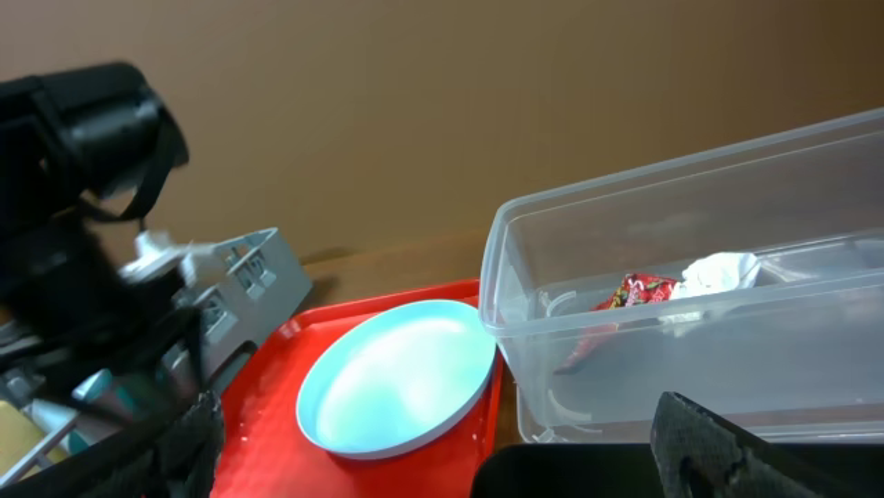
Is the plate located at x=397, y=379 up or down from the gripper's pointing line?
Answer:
Down
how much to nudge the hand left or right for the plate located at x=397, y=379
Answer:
1.5 in left
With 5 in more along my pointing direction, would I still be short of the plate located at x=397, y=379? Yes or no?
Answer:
Yes
